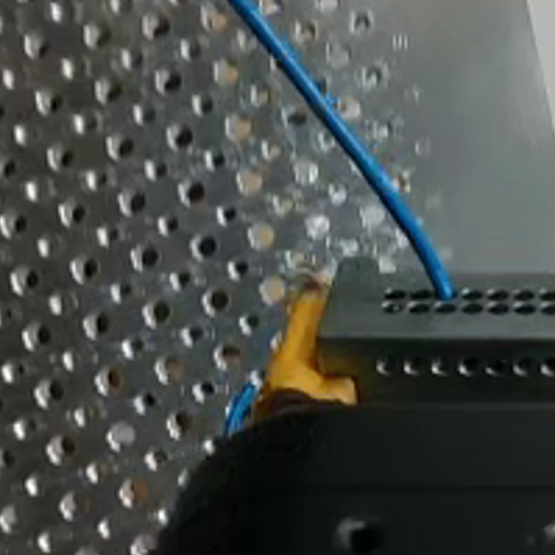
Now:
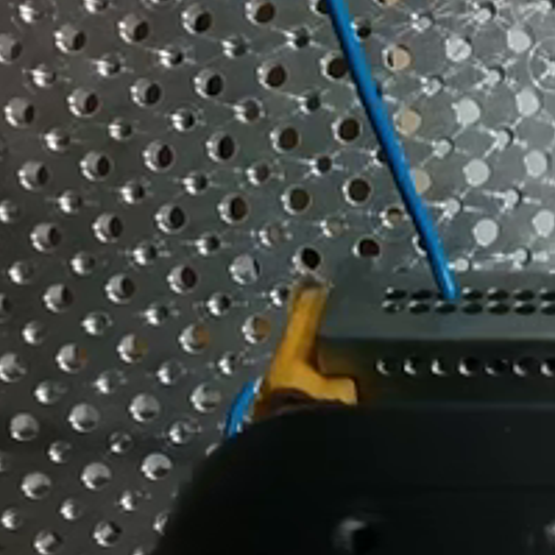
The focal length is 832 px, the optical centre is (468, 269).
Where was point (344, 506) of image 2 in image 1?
on the gripper
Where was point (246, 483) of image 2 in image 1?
on the gripper
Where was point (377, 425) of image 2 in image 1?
on the gripper
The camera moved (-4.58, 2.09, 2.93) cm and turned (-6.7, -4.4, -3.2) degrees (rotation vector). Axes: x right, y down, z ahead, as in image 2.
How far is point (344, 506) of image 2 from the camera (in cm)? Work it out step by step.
Match in image 1: it moves with the camera, so can't triangulate
Depth by eye ~ 7.6 cm
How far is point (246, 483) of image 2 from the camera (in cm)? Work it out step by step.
Match in image 1: it moves with the camera, so can't triangulate
Depth by eye ~ 7.9 cm
